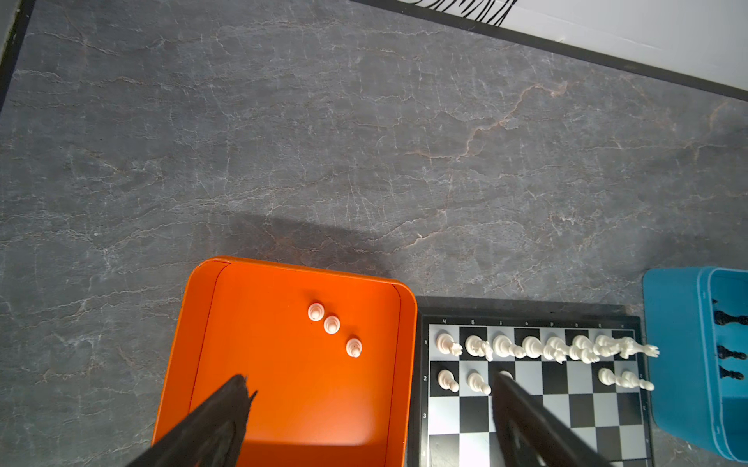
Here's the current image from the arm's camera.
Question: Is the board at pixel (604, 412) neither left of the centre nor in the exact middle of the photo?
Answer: yes

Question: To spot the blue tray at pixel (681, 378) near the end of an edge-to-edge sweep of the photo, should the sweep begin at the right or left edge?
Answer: left

